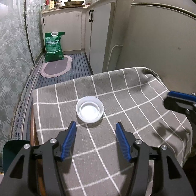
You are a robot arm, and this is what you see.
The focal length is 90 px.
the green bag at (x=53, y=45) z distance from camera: 958 millimeters
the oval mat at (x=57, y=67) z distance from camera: 985 millimeters
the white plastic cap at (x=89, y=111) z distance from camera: 137 millimeters
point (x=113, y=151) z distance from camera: 103 millimeters
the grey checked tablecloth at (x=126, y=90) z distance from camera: 173 millimeters
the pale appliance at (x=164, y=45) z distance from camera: 178 millimeters
